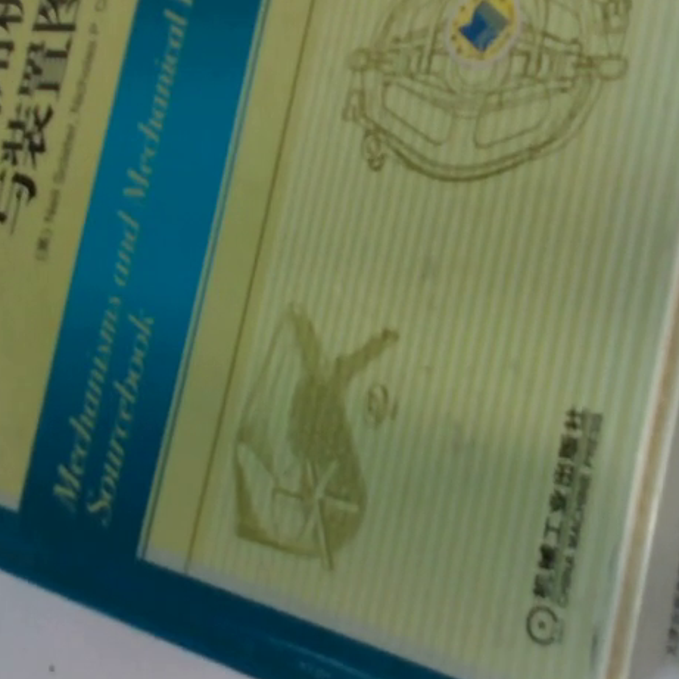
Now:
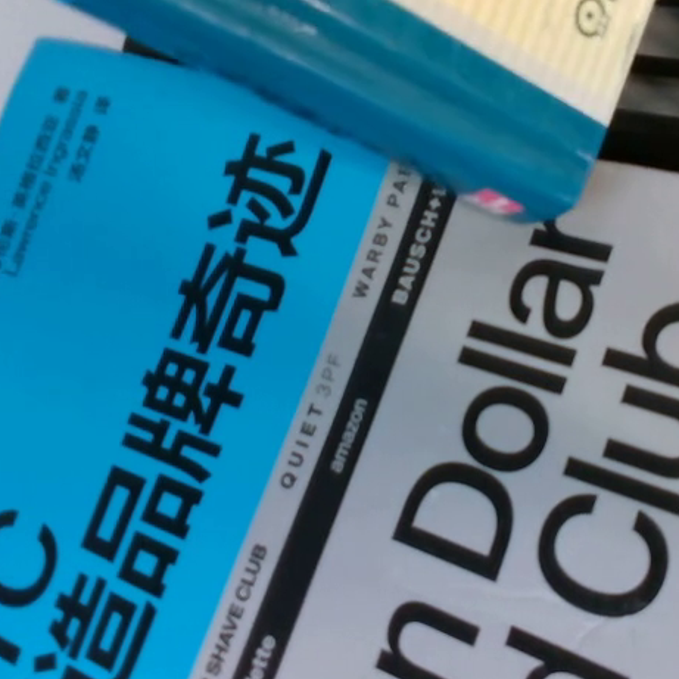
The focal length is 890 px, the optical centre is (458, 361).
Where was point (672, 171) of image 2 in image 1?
out of view
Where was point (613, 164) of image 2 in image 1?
out of view
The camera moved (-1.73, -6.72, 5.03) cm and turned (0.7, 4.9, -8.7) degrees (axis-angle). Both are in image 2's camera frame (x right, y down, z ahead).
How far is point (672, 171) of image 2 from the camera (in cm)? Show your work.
Same point in image 1: out of view, so can't triangulate
Estimated depth ≈ 17.2 cm
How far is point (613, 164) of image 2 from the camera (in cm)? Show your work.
Same point in image 1: out of view, so can't triangulate
Estimated depth ≈ 17.5 cm
